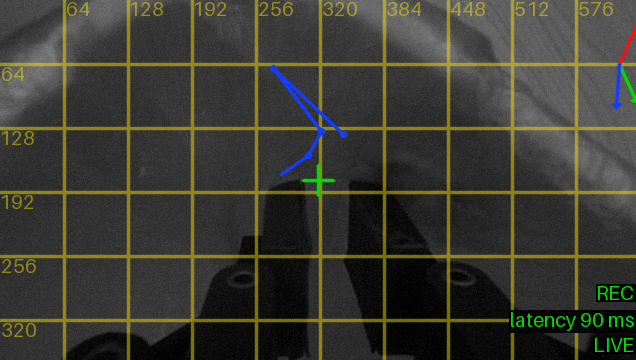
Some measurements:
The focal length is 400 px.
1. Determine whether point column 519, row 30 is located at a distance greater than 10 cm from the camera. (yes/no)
yes
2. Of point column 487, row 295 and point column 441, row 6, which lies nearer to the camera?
Point column 487, row 295 sits closer.
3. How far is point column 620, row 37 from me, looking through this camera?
Around 24.7 cm.
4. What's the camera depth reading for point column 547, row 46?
Roughly 24.0 cm.
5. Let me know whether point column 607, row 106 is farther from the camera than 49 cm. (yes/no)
no
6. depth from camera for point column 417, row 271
I'd estimate 7.5 cm.
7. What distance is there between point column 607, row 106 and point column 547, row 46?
4.8 cm or so.
